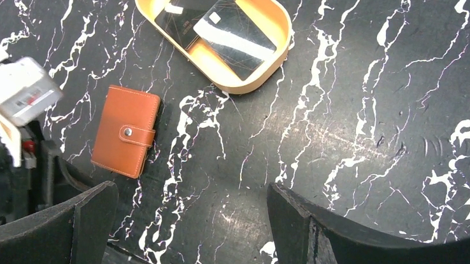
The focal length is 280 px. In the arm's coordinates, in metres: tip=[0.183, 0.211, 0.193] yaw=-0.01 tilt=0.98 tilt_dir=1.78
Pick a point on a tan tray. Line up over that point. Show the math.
Tan tray: at (270, 17)
Spot straight below the gripper: (242, 180)
Offset right in the picture ~ 0.037 m
Offset up in the picture ~ 0.181 m
Picture right, in the arm's axes = (cos(yaw), sin(yaw)) = (cos(-0.01), sin(-0.01)) = (1.000, -0.010)
Picture up, in the arm's axes = (-sin(yaw), cos(yaw)) = (0.010, 1.000)
Move = offset right * picture right + offset up * picture up = 0.037 * (1.000, -0.010) + 0.181 * (0.010, 1.000) = (0.039, 0.181) m
Target = tip + move = (0.183, 0.211) + (0.039, 0.181) = (0.222, 0.392) m
Length of the move = sqrt(0.039**2 + 0.181**2) = 0.185 m
Lined up to begin with (within 0.02 m)? 0.185 >= 0.02, so no
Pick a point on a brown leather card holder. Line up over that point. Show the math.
Brown leather card holder: at (124, 138)
Spot straight below the gripper: (242, 180)
Offset right in the picture ~ -0.139 m
Offset up in the picture ~ 0.052 m
Picture right, in the arm's axes = (cos(yaw), sin(yaw)) = (cos(-0.01), sin(-0.01)) = (1.000, -0.010)
Picture up, in the arm's axes = (-sin(yaw), cos(yaw)) = (0.010, 1.000)
Move = offset right * picture right + offset up * picture up = -0.139 * (1.000, -0.010) + 0.052 * (0.010, 1.000) = (-0.138, 0.053) m
Target = tip + move = (0.183, 0.211) + (-0.138, 0.053) = (0.045, 0.264) m
Length of the move = sqrt((-0.138)**2 + 0.053**2) = 0.148 m
Lined up to begin with (within 0.02 m)? 0.148 >= 0.02, so no
